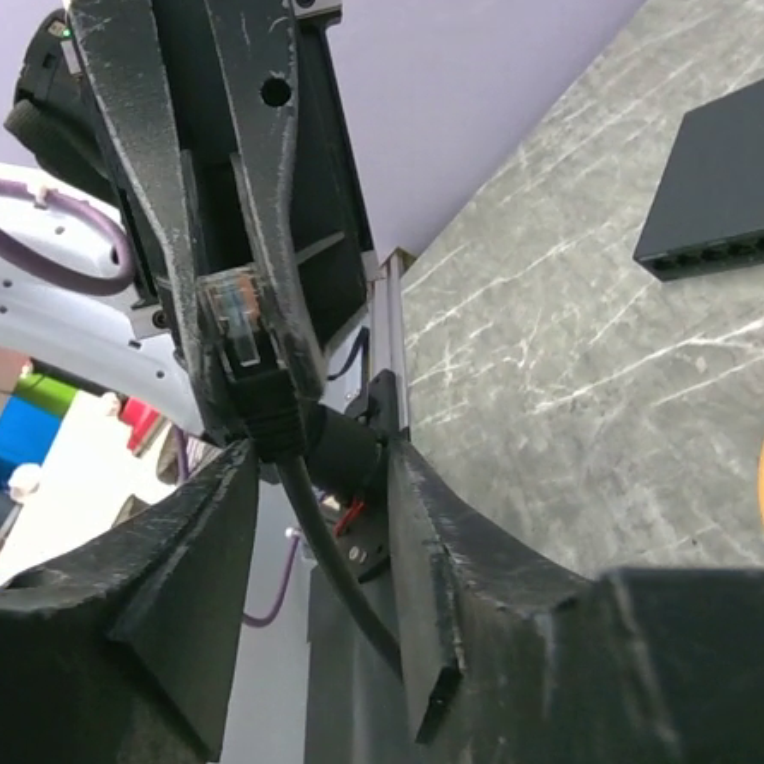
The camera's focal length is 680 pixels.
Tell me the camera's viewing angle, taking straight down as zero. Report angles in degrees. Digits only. 66
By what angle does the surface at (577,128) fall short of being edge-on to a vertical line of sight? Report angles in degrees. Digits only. 90
